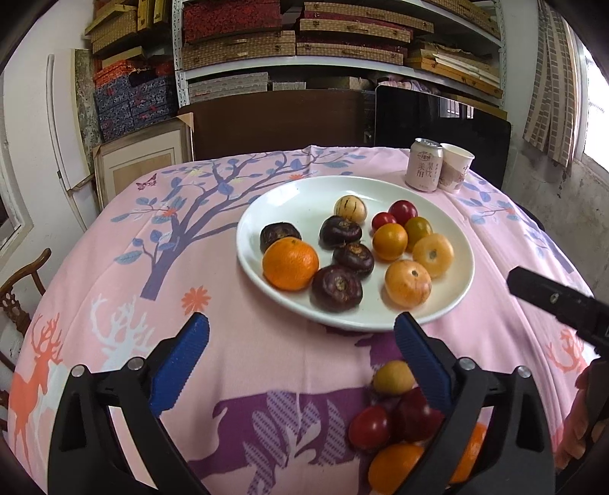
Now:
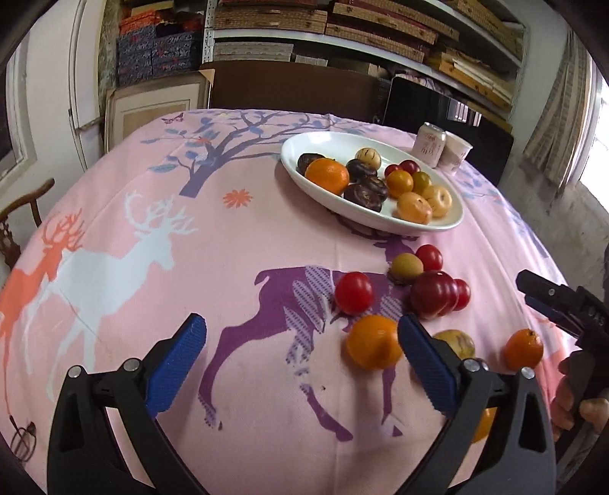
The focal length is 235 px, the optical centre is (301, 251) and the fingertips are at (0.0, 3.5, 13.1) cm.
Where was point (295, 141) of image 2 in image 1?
[253, 211]
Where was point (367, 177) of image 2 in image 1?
[346, 244]
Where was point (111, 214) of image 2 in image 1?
[81, 325]
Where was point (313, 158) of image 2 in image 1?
[276, 231]
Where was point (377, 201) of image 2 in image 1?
[355, 288]
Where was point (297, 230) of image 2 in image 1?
[259, 340]
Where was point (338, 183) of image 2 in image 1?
[301, 276]
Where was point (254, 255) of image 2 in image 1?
[211, 381]
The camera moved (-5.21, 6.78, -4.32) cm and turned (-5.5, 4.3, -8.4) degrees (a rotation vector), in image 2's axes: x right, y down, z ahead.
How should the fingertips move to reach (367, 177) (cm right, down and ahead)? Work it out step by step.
Same point in image 1: (346, 244)
Lens distortion: too large to triangulate
Depth ≈ 26.0 cm
Right of the camera ≈ 7.9 cm
Down from the camera ≈ -8.7 cm
From the fingertips = (right, down, depth) − fingertips = (7.9, -8.7, 26.0) − (0.0, 3.5, 13.1) = (7.9, -12.2, 12.9) cm
Between the fingers? no
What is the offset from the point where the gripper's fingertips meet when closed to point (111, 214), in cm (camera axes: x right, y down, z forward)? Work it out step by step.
Same point in image 1: (81, 325)
Lens distortion: too large to triangulate
Depth ≈ 18.7 cm
Right of the camera ≈ -20.2 cm
Down from the camera ≈ -3.9 cm
From the fingertips = (right, down, depth) − fingertips = (-20.2, -3.9, 18.7) − (0.0, 3.5, 13.1) = (-20.2, -7.4, 5.6) cm
Between the fingers? no
